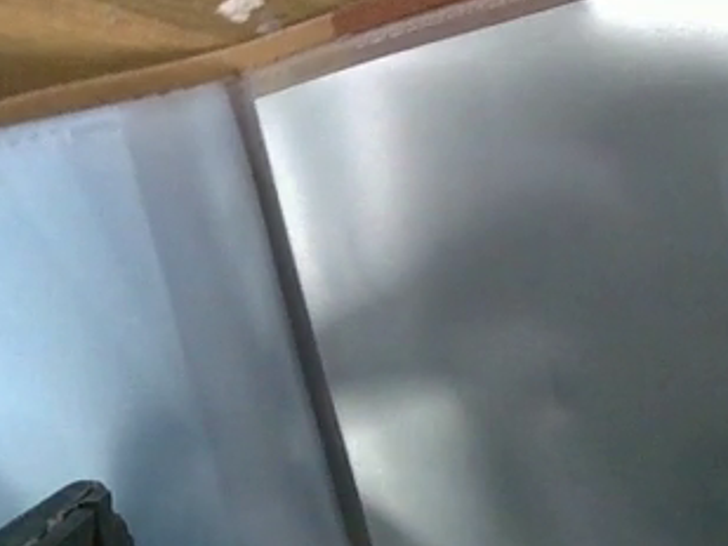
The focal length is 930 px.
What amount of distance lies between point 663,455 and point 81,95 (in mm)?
80

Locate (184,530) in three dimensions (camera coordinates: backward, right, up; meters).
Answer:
(-0.103, -0.019, -0.028)

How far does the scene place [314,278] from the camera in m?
0.099

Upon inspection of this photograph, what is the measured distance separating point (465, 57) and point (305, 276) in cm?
2.9

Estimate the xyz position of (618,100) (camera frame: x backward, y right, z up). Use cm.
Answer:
(-8.9, 2.5, 1.7)

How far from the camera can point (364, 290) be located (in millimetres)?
98

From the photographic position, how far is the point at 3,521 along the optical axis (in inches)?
4.27

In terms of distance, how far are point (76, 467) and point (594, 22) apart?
7.3cm

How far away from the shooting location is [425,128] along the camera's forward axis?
0.307 ft

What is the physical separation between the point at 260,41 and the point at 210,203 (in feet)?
0.070

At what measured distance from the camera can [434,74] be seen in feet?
0.304

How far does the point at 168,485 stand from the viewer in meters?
0.102

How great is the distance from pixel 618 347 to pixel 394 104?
0.034 m

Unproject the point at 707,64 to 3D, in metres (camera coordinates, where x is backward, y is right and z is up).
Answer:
(-0.087, 0.034, 0.020)

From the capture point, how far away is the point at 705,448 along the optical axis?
0.093 metres

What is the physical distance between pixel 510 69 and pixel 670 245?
0.94 inches

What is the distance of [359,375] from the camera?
10.0 cm

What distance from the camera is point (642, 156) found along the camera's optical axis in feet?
0.294
